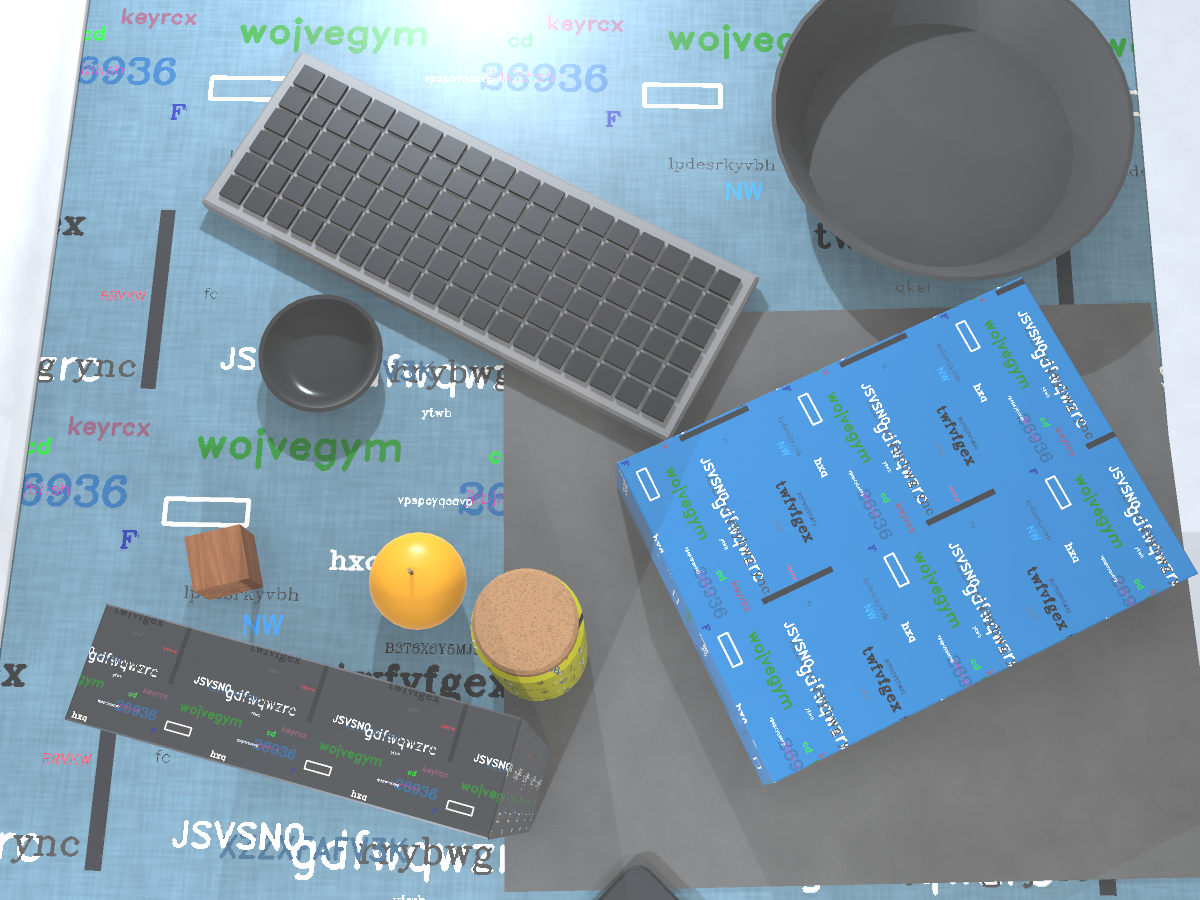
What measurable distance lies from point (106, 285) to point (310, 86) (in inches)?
7.67

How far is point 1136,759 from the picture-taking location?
2.734ft

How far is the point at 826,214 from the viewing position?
90.6 cm

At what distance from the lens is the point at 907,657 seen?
791 millimetres

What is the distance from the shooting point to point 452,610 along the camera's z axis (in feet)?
2.722

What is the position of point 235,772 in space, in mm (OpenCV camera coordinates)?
(-225, 199, 837)

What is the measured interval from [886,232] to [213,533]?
0.484m

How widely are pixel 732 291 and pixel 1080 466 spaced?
0.804 ft

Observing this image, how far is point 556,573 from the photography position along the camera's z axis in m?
0.866

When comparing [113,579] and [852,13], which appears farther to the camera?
[852,13]

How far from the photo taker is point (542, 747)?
74.4 cm

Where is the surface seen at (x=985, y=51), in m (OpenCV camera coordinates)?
(0.272, -0.281, 0.958)

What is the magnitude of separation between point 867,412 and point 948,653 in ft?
0.498

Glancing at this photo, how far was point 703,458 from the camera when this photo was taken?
0.823 meters

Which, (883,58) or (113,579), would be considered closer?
(113,579)

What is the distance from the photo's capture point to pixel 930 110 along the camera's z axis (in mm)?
946

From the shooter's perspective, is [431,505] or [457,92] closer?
[431,505]
